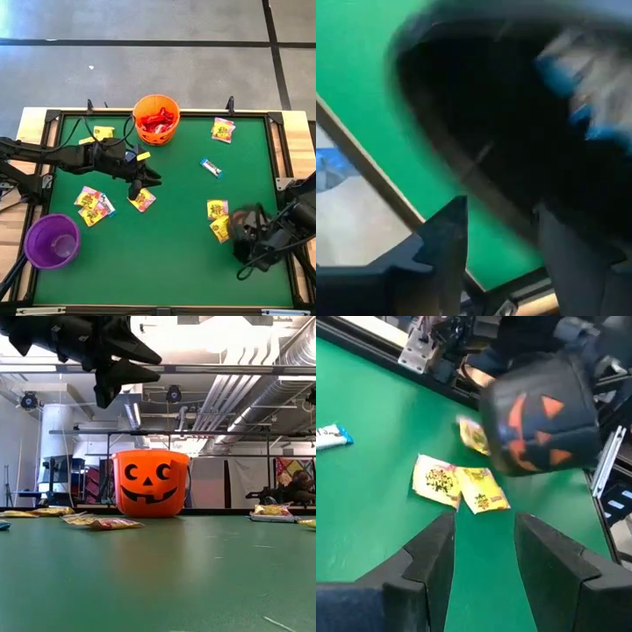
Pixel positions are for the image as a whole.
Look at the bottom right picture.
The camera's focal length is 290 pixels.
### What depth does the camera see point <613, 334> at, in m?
0.297m

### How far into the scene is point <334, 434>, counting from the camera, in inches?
13.9in

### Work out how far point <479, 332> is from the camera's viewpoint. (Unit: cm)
45.3cm

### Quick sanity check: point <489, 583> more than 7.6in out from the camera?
Yes

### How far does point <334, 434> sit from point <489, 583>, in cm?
26.6cm

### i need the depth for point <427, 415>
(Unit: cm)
48.3cm

